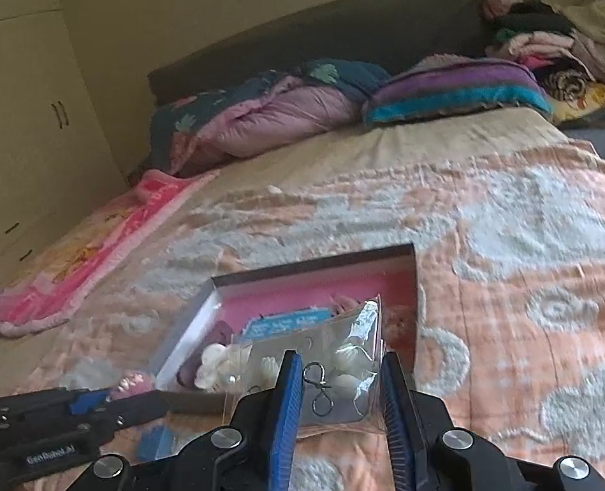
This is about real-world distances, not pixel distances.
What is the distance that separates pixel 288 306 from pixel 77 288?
0.635m

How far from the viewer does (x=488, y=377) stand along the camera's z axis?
29.5cm

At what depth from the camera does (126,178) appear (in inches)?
117.07

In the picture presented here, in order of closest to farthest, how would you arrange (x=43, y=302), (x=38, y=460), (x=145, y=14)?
1. (x=38, y=460)
2. (x=43, y=302)
3. (x=145, y=14)

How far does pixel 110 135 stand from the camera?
2.831 meters

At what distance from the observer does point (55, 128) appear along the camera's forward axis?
238.7 centimetres

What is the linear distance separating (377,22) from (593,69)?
3.745 ft

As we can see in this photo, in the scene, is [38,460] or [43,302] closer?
[38,460]

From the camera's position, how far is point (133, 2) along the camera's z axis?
2269 millimetres

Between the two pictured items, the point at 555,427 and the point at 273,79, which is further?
the point at 273,79

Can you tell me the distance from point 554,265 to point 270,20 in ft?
7.656

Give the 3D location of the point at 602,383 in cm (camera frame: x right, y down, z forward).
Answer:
(24.7, 11.2, 23.9)

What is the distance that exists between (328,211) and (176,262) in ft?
1.058

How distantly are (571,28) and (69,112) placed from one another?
127.61 inches

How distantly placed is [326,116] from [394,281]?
1.100 meters

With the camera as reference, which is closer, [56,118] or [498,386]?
[498,386]

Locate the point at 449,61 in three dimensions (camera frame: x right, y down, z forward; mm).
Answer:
(574, -757, 1383)

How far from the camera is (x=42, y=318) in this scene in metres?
0.766

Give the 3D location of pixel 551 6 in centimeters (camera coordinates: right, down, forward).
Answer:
(119.8, -123.5, 139.5)

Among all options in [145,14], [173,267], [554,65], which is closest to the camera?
[173,267]

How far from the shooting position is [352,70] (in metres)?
1.395

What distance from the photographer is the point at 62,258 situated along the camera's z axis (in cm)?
117.5

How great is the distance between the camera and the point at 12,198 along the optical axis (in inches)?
80.45
